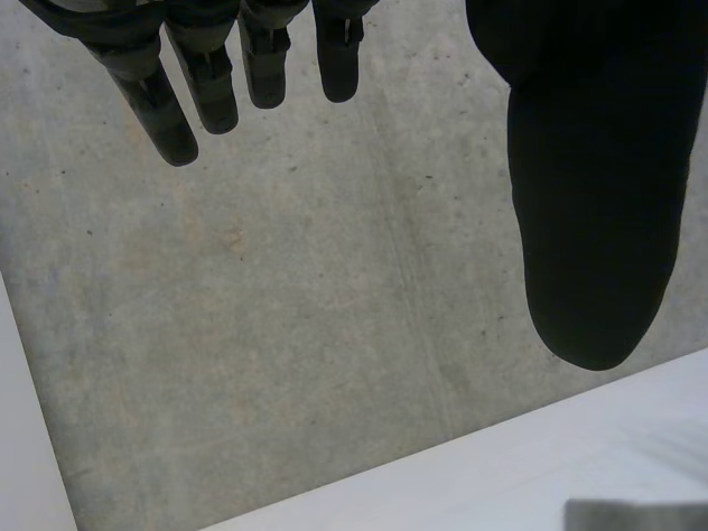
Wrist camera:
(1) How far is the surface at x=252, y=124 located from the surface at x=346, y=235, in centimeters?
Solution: ~22.2cm
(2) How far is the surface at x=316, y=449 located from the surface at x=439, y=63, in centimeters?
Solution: ~65.2cm
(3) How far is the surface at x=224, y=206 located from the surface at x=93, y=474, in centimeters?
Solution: ~43.4cm
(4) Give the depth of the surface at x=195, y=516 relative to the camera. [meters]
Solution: ~0.651m
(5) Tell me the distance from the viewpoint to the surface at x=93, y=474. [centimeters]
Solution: ~63.0cm
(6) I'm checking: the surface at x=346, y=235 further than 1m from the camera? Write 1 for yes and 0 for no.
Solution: 0
